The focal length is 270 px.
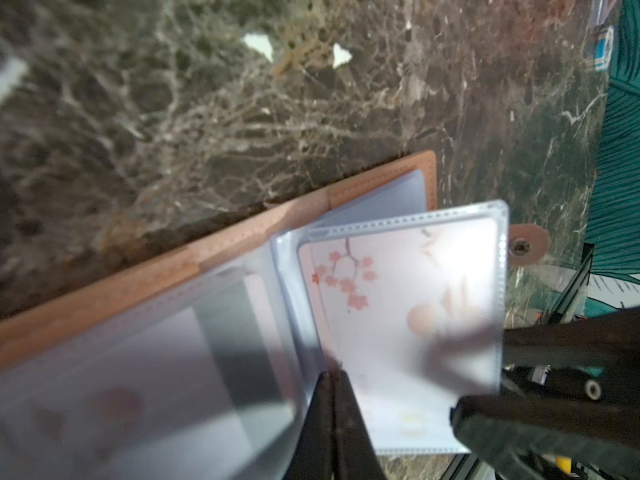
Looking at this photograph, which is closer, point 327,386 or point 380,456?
point 327,386

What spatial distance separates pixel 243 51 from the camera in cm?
6.8

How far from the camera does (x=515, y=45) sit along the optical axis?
0.157m

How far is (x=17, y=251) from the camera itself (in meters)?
0.052

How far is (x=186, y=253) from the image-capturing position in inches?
2.53

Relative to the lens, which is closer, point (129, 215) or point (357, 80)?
point (129, 215)

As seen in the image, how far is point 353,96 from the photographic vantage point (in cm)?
9.1

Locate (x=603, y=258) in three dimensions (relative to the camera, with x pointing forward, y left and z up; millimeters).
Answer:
(447, -491, -30)

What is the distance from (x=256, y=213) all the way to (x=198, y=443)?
57 mm

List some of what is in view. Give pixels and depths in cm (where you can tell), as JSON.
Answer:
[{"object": "flower card", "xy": [395, 299], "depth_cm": 8.0}, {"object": "clear sleeve", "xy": [473, 232]}]

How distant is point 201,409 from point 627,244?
0.634m

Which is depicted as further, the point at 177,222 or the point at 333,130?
the point at 333,130

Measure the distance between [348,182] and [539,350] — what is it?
0.078 metres

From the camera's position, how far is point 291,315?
0.085m

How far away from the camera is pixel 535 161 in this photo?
0.692 feet

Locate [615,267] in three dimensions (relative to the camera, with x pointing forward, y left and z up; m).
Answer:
(0.439, -0.503, -0.044)

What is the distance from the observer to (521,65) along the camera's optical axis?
0.544ft

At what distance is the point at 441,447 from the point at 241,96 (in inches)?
5.08
